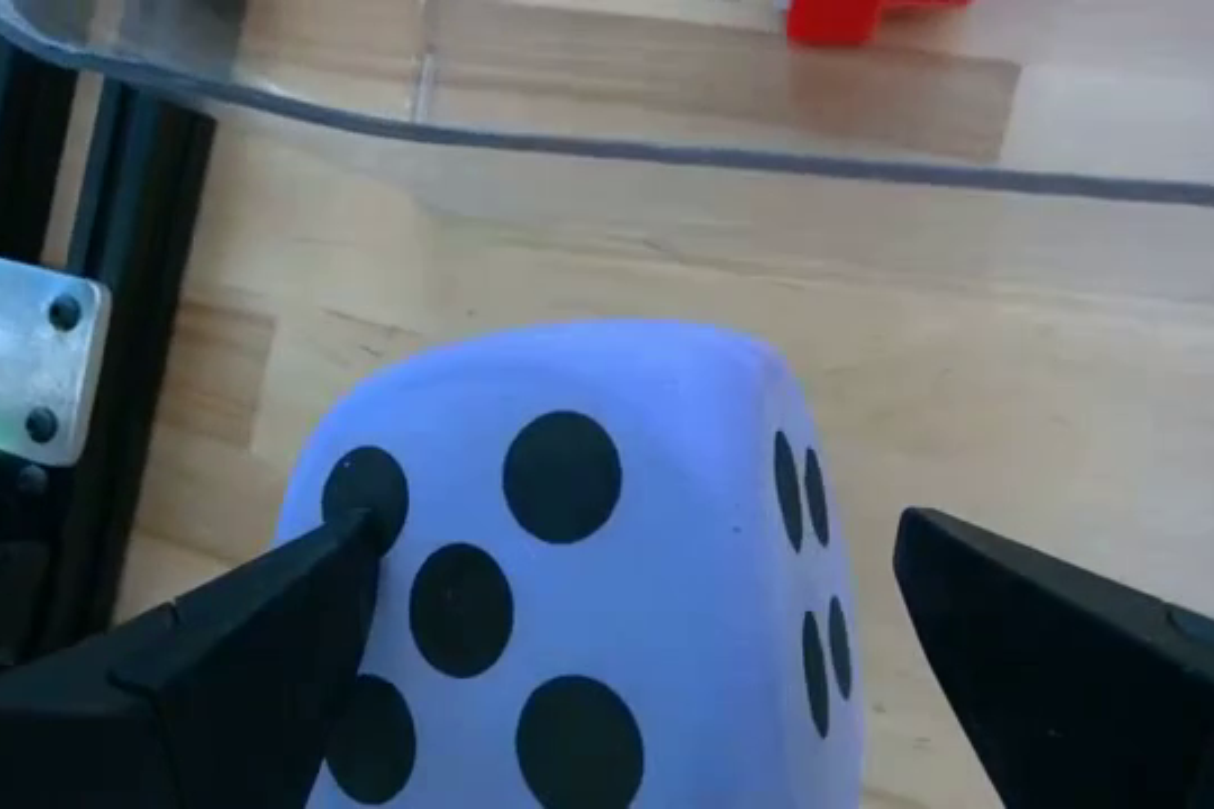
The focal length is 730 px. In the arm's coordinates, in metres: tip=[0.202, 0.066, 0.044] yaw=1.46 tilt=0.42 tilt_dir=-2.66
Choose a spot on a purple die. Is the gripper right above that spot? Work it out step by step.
Purple die: pixel (572, 587)
Spot straight below the gripper: (644, 538)
Error right in the image ≈ -0.006 m
Error up in the image ≈ -0.003 m
Image right, in the arm's axes = (cos(yaw), sin(yaw)) = (cos(1.46), sin(1.46)) = (0.111, 0.994)
Image up, in the arm's axes = (-sin(yaw), cos(yaw)) = (-0.994, 0.111)
Move = error right × image right + error up × image up = -0.006 × (0.111, 0.994) + (-0.003) × (-0.994, 0.111) = (0.002, -0.006) m
New position = tip + move = (0.202, 0.066) + (0.002, -0.006) = (0.204, 0.060) m
Distance to move = √(0.002² + (-0.006)²) = 0.006 m
Lined up (within 0.02 m)? 0.006 < 0.02, so yes
